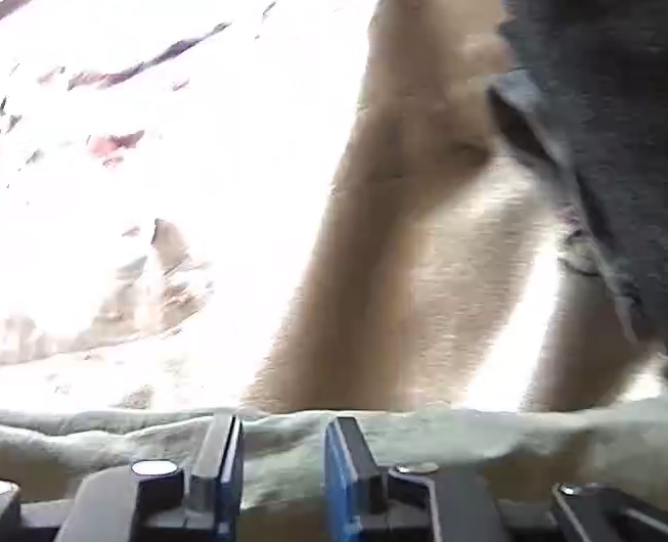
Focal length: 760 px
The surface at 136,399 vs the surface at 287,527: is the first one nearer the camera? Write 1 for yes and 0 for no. 0
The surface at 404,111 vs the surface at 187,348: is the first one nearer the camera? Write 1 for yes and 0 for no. 0
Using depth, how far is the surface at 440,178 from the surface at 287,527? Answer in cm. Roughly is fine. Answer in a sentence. It's about 15 centimetres.
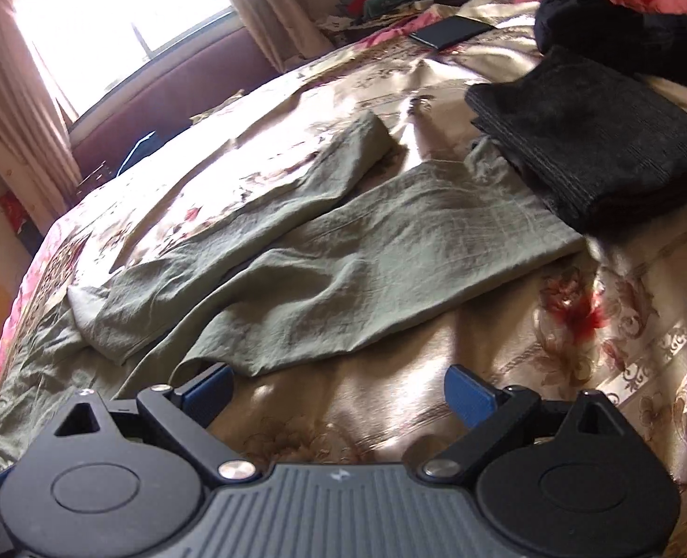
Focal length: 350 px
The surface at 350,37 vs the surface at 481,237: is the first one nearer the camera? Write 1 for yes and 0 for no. 0
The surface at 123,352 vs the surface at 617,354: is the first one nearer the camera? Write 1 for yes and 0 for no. 0
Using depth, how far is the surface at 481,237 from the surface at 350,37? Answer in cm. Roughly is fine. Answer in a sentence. It's about 185 centimetres.
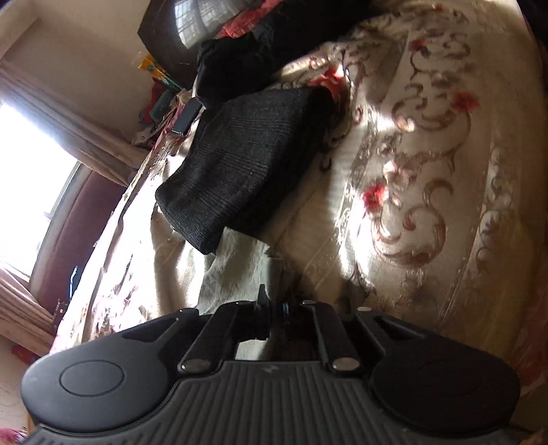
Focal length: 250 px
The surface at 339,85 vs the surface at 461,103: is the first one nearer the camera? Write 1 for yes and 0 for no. 0
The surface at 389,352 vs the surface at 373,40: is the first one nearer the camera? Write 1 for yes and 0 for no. 1
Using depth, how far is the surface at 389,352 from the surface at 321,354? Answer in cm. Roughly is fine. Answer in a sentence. It's about 2 centimetres.
